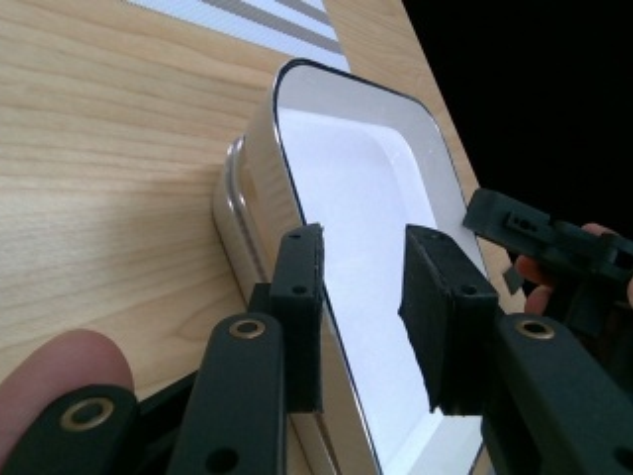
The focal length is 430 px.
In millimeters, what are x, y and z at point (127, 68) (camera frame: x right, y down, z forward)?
(-68, -61, 156)

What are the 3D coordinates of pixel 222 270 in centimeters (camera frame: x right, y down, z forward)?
(-3.4, 1.2, 15.7)

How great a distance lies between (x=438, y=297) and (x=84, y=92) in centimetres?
13.0

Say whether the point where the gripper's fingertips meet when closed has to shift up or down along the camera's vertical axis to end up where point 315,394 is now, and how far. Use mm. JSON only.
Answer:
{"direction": "down", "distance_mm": 21}

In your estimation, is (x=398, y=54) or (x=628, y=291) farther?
(x=398, y=54)

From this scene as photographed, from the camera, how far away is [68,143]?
13.1cm

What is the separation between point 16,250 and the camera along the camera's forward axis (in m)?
0.111

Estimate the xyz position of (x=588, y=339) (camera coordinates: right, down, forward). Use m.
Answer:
(0.140, 0.052, 0.216)

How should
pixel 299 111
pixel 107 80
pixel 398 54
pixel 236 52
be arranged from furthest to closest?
pixel 398 54 > pixel 236 52 > pixel 299 111 > pixel 107 80

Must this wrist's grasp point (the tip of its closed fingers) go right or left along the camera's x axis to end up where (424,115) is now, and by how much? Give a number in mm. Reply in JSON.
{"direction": "right", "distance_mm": 44}

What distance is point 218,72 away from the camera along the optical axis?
19.1cm

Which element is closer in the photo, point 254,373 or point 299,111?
point 254,373

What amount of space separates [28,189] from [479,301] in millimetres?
118

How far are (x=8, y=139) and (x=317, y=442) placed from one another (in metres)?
0.125

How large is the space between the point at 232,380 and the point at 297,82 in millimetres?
125

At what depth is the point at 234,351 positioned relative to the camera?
0.063 meters

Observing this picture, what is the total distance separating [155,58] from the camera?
16.7 cm

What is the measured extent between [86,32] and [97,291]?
0.298ft

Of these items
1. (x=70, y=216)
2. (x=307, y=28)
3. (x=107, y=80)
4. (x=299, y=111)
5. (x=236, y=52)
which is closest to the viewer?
(x=70, y=216)

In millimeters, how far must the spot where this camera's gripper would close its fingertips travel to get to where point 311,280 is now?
38

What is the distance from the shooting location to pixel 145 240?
0.456ft

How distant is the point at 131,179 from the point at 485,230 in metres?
0.174

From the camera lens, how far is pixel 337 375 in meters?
0.099

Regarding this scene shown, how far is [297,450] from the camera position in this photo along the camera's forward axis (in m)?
0.145

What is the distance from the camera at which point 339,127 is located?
206 millimetres

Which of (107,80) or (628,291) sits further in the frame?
(628,291)

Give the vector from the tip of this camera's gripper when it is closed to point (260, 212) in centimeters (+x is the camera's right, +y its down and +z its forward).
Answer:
(-2.8, -1.4, 0.5)
